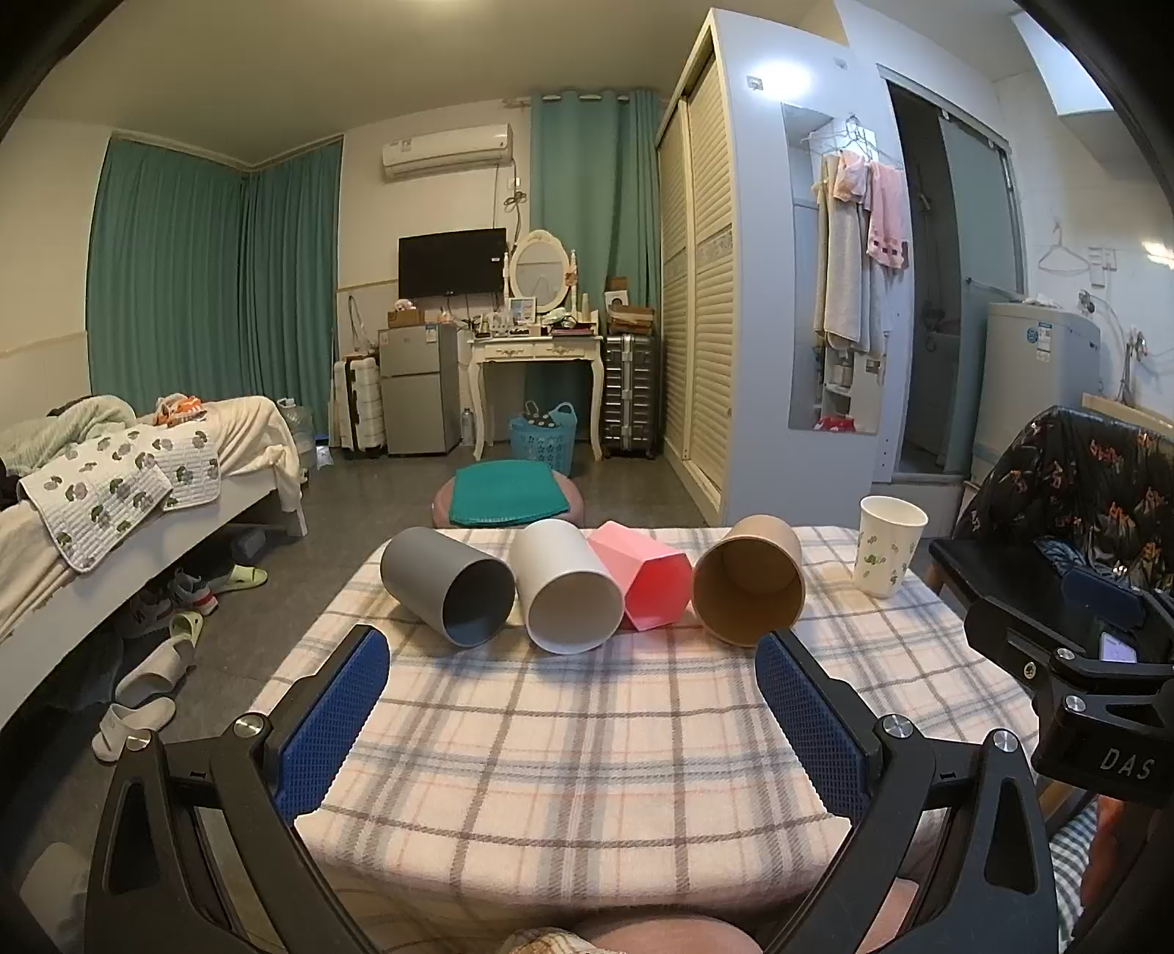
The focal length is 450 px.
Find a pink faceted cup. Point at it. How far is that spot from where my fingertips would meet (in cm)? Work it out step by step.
Where the fingertips would meet: pixel (569, 620), depth ≈ 13.1 cm
Pink faceted cup: pixel (646, 585), depth ≈ 32.5 cm
Forward = object depth − fingertip depth = 32.5 − 13.1 = 19.4 cm
Right of the fingertips ≈ 5.6 cm
Down from the fingertips ≈ 2.5 cm
Straight-line distance = √(forward² + right² + down²) = √(19.4² + 5.6² + 2.5²) = 20.3 cm
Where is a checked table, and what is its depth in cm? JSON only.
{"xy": [587, 742], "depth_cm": 23.9}
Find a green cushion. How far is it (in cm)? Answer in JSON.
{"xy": [507, 495], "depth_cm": 74.1}
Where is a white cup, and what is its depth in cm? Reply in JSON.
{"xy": [565, 596], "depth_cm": 31.7}
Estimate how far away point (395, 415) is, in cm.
262.0
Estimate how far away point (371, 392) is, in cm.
256.1
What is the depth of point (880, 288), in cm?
111.6
